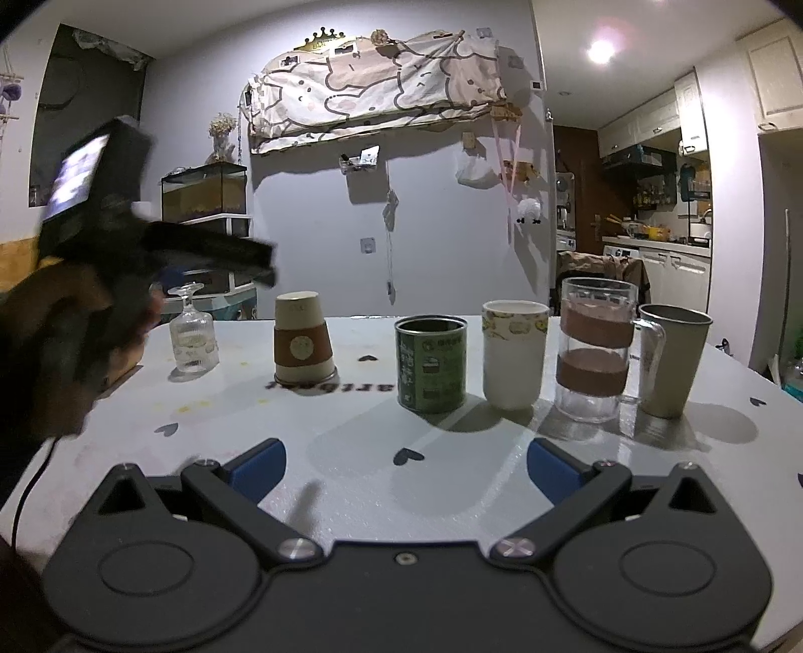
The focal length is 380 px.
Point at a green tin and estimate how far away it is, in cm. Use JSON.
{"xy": [432, 364], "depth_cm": 34.6}
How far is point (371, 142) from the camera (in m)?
1.17
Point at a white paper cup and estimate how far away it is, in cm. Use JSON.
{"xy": [515, 354], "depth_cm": 32.9}
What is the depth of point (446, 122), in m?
1.10
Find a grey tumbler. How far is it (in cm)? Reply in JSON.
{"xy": [673, 359], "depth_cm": 28.1}
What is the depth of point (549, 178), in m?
1.15
